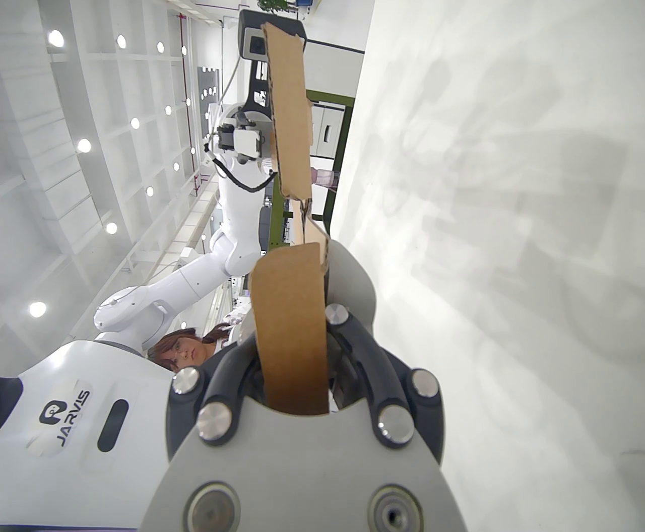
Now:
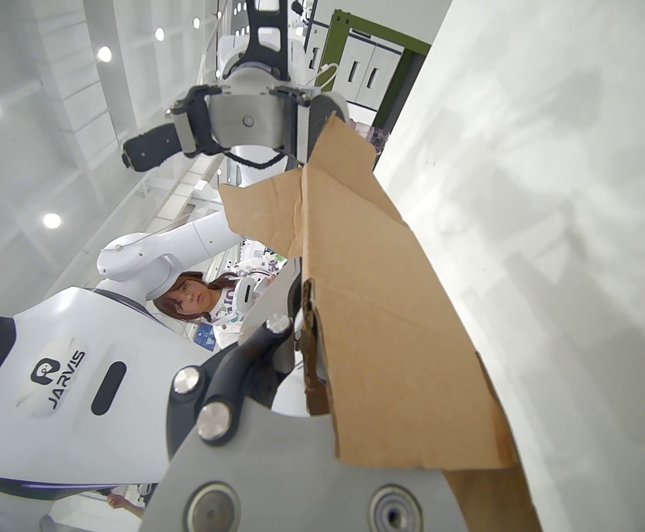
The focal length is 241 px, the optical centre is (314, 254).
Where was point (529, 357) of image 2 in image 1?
[458, 295]
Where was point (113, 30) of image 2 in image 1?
[91, 124]
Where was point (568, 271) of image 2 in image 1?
[461, 221]
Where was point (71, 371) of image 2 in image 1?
[78, 409]
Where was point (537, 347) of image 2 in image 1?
[460, 285]
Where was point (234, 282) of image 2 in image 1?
[227, 331]
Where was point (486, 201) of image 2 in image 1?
[407, 196]
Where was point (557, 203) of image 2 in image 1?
[445, 180]
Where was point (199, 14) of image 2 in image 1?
[170, 103]
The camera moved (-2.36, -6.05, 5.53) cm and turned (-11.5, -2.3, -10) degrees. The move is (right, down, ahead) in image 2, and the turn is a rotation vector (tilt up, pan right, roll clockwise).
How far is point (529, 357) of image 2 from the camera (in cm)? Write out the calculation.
In image 1: (458, 295)
Lens distortion: too large to triangulate
Depth by eye ≈ 17.0 cm
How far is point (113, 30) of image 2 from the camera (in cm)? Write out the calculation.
In image 1: (91, 124)
Lens distortion: too large to triangulate
Depth by eye ≈ 347.8 cm
